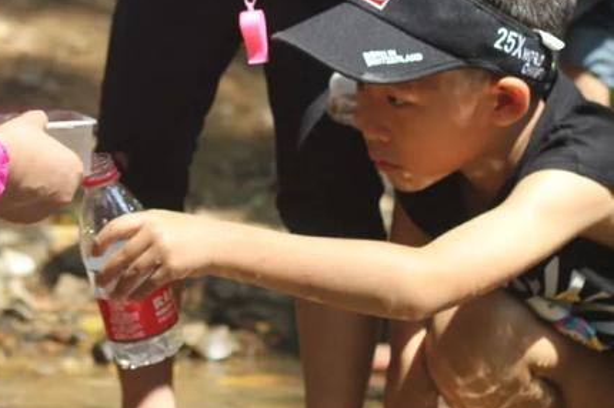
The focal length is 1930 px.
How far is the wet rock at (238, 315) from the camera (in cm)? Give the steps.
Edge pixels: (197, 295), (296, 330)
True size: about 24.4 cm
Size in the image = sqrt((296 - 197)^2 + (330 - 295)^2) = 105 px
Depth = focal length * true size / size in the image = 1930 * 24.4 / 105 = 448.5 cm
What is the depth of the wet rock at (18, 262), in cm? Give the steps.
Edge pixels: (2, 262), (37, 262)
True size: about 8.6 cm
Size in the image = 37 - 2 = 35 px
Depth = focal length * true size / size in the image = 1930 * 8.6 / 35 = 474.2 cm
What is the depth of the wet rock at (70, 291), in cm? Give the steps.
Edge pixels: (52, 292), (91, 292)
True size: about 9.6 cm
Size in the image = 91 - 52 = 39 px
Depth = focal length * true size / size in the image = 1930 * 9.6 / 39 = 475.1 cm
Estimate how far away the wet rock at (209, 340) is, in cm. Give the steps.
Edge pixels: (185, 342), (239, 342)
True size: about 12.2 cm
Size in the image = 239 - 185 = 54 px
Depth = focal length * true size / size in the image = 1930 * 12.2 / 54 = 436.0 cm
